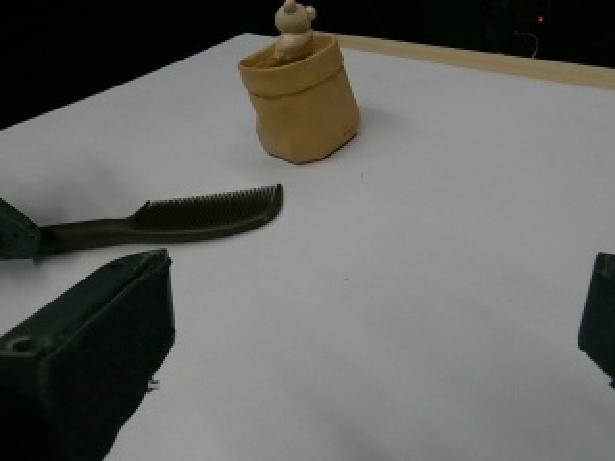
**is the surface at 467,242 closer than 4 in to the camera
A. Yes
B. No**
B.

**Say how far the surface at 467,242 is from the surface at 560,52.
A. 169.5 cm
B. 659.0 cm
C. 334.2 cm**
A.

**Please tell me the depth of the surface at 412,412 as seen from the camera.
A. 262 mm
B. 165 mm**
B.

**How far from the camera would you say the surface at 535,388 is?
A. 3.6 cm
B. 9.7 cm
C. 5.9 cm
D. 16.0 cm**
D.

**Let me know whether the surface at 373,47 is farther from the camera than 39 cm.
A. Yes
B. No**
A.

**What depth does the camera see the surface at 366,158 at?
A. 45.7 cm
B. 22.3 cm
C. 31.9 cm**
C.

